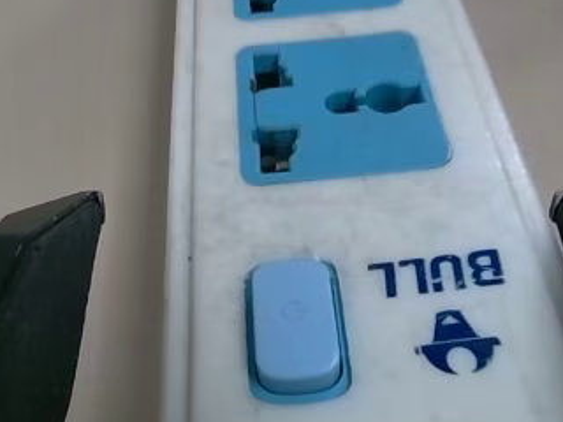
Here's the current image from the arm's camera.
Estimate how far from the lens the blue switch is. Measure in centimeters. No need to be exact. Reply in plain English.
9 cm or so.
How much does the blue switch measure along its longest side in centimeters? No need to be exact. Reply in plain English.
close to 2 cm
Does the blue switch have a width larger than 3 cm?
No.
